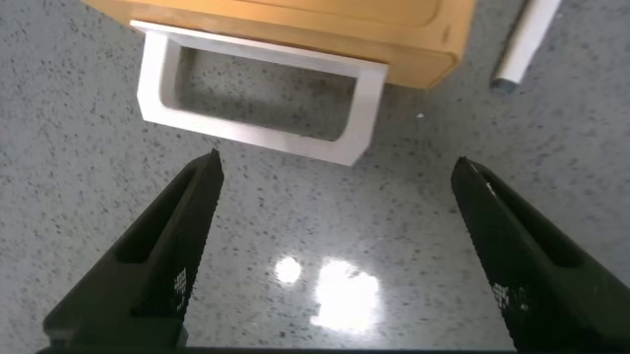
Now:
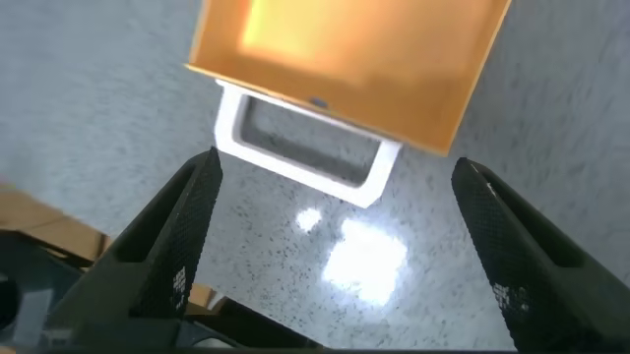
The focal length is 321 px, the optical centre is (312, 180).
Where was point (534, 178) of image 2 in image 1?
[493, 312]
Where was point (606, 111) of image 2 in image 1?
hidden
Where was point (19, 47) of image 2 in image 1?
out of view
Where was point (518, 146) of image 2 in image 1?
[469, 278]
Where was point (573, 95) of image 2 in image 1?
hidden
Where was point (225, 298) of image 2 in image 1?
out of view
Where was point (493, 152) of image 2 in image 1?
[444, 288]
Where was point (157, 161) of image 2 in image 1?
hidden
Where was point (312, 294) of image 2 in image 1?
out of view
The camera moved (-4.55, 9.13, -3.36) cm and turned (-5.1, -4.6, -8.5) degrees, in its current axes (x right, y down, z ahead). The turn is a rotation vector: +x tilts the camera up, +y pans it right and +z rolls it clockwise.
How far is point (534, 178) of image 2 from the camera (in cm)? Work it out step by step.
Match in image 1: (493, 312)
Lens distortion: small
Without the rotation = (493, 312) rotated by (5.1, 4.6, 8.5) degrees = (501, 312)
Shift in y = 312 − 178 = 134 px
Pixels from centre = 312 − 180 = 132 px
Depth = (focal length × move down − pixels from centre × move ahead) ÷ shift = (321 × 9.13 − 132 × (-3.36)) ÷ 134 = (2930.73 − (-443.52)) ÷ 134 = 3374.25 ÷ 134 = 25.2 cm
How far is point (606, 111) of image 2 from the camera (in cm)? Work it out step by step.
Match in image 1: hidden, so can't triangulate
Estimated depth ≈ 23.1 cm
